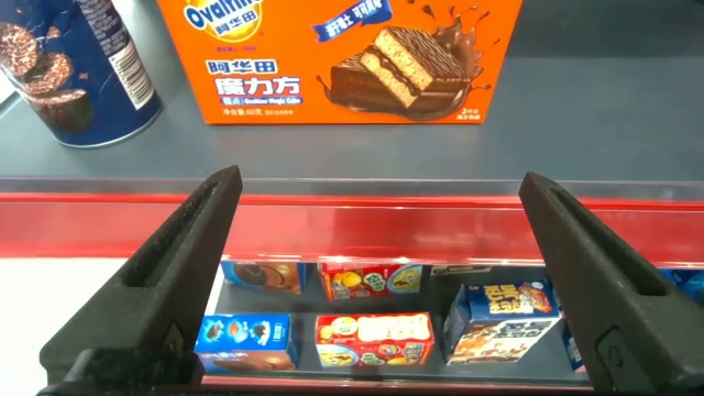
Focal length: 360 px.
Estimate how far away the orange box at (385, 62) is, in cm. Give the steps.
Real size: about 18.2 cm
Edges: (182, 62), (502, 62)
Apparent size = 502 - 182 = 320 px
Depth = focal length * real size / apparent size = 360 * 18.2 / 320 = 20.5 cm
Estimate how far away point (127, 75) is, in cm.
20.6
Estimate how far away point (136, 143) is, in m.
0.217
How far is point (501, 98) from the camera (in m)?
0.242
